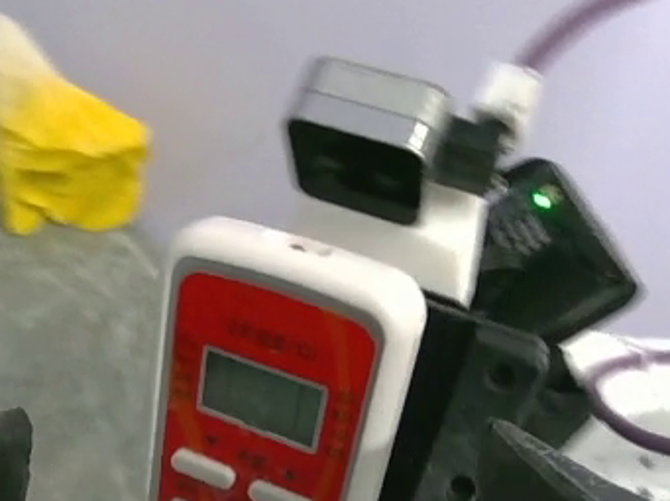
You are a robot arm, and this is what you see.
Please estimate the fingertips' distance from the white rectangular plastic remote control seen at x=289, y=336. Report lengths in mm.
20 mm

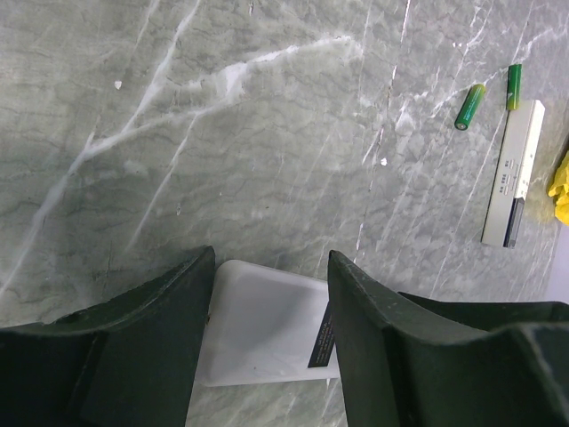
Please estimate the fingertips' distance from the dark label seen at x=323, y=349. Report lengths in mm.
72 mm

